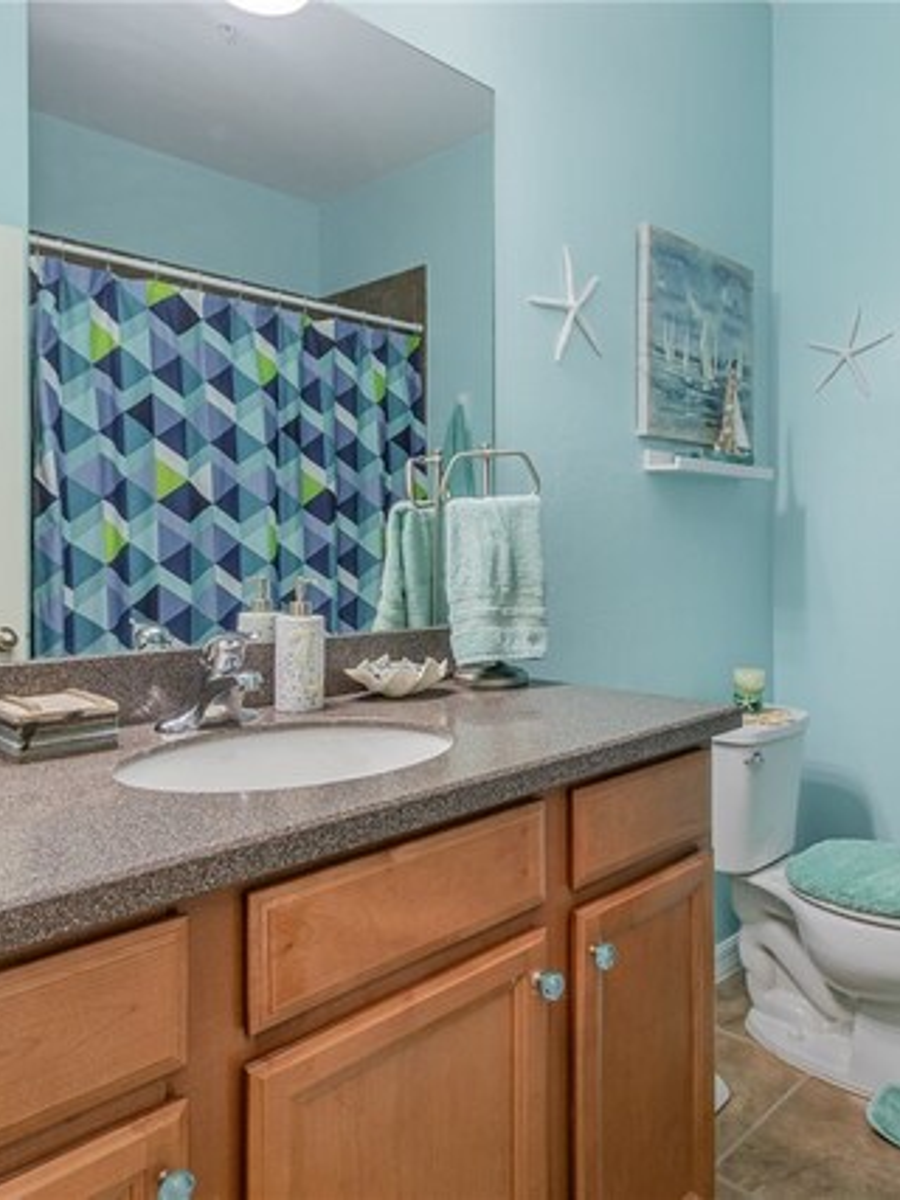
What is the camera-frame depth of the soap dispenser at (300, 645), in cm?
134.6
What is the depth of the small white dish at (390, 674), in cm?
147.0
